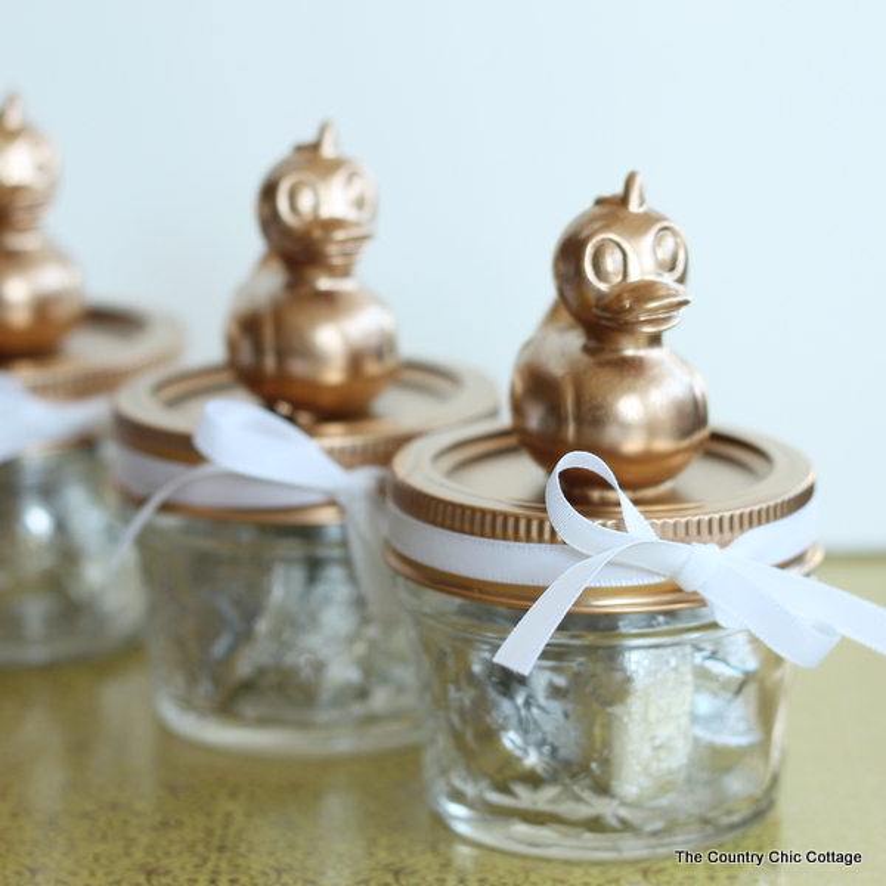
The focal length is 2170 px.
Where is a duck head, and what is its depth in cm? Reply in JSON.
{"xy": [622, 268], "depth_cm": 35.0}
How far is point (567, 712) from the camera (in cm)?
35.4
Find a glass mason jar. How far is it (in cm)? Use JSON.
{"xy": [610, 663], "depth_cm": 35.1}
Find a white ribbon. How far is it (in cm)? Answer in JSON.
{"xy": [270, 483], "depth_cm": 39.4}
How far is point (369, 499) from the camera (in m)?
0.395
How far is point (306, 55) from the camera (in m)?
0.484
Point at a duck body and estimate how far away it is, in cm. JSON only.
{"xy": [615, 350], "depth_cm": 35.6}
